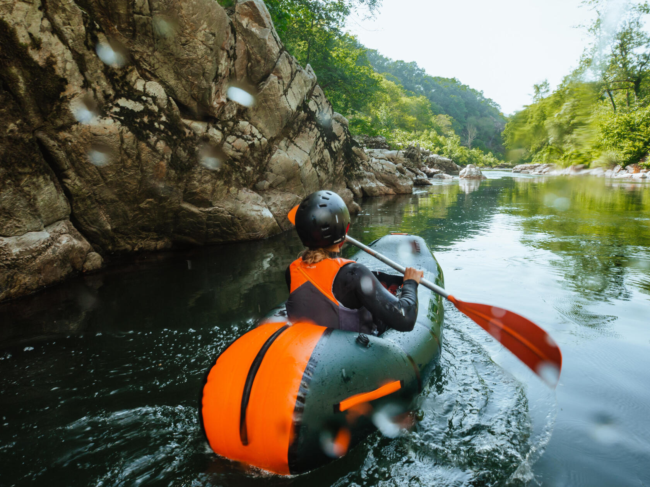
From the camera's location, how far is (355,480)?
196cm

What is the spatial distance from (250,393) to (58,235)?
4405 mm

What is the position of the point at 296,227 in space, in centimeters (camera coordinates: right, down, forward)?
(-18, -10, 232)

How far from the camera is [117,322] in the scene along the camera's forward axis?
3.88 metres

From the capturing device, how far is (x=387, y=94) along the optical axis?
40119 millimetres

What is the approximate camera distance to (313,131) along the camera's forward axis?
9958 mm

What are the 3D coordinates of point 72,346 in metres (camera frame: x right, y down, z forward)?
(-2.27, 0.93, 3.36)

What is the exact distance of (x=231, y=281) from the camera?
523 cm

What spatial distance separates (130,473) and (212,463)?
0.42 metres

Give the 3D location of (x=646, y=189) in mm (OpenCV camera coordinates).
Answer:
(13706, -2286, 16284)

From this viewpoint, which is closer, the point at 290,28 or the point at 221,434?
the point at 221,434

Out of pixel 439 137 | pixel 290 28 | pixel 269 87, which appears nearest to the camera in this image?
pixel 269 87

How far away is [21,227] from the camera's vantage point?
4370 mm

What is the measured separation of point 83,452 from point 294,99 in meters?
7.73

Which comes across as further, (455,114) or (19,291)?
(455,114)

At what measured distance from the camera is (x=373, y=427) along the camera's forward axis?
6.96ft

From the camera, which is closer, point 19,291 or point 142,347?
point 142,347

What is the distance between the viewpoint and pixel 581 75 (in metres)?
2.20

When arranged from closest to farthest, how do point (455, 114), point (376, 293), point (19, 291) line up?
point (376, 293) → point (19, 291) → point (455, 114)

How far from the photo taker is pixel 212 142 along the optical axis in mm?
6612

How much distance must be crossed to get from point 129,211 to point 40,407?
393 centimetres

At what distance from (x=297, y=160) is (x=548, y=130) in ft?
22.5

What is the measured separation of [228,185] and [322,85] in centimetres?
1211
